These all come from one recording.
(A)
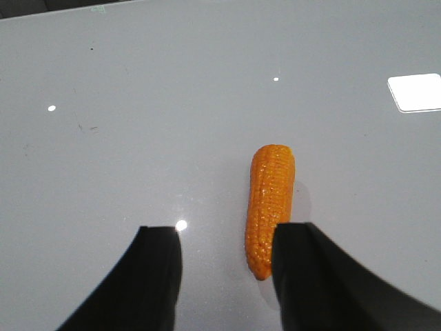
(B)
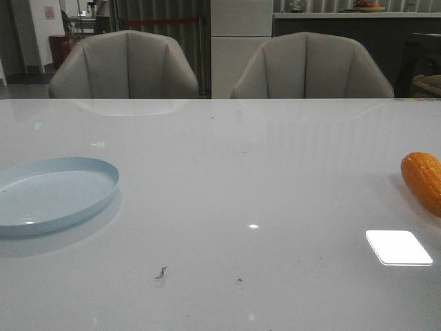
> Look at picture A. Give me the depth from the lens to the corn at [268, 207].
Approximately 30.0 cm
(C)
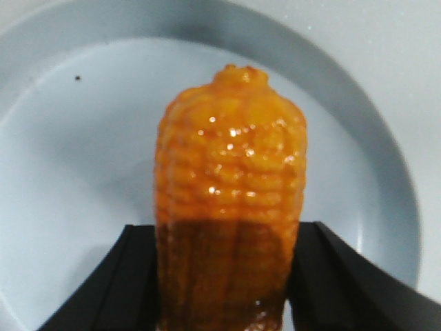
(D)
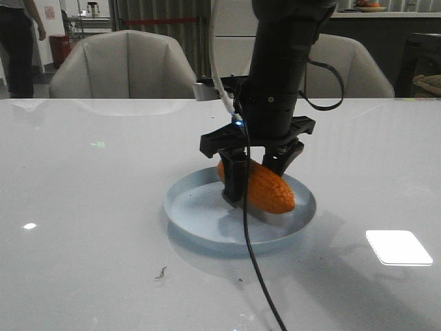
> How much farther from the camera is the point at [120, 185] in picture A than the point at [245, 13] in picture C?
27.3 cm
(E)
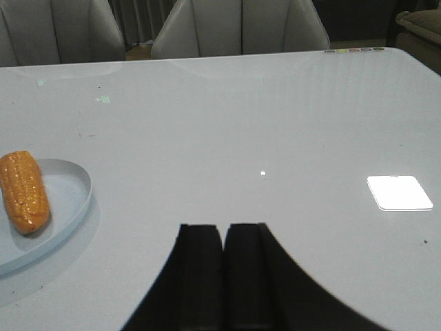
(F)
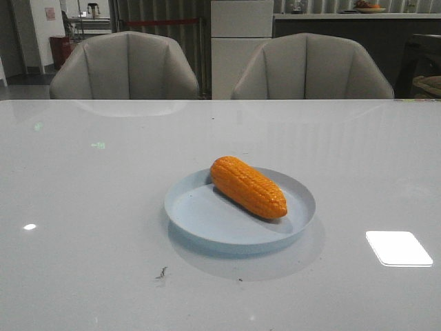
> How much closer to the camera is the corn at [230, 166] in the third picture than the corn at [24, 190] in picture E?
27.6 cm
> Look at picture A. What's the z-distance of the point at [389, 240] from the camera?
Approximately 30.8 cm
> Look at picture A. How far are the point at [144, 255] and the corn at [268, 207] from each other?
Approximately 21.7 cm
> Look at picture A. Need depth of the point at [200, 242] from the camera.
Approximately 33.4 cm
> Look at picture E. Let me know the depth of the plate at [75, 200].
Approximately 39.7 cm
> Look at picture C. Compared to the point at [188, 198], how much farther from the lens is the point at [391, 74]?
Approximately 4.3 cm
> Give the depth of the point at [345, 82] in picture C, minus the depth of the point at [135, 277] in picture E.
-17.5 cm
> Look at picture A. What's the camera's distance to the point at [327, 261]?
Approximately 8.9 cm
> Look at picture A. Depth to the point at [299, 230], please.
Approximately 10.6 cm
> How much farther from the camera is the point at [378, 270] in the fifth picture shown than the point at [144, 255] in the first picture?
19.8 cm
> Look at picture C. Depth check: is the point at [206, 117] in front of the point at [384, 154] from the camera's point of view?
Yes
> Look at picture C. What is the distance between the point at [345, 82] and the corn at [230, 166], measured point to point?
Approximately 7.0 cm
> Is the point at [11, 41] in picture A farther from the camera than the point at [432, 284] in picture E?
Yes
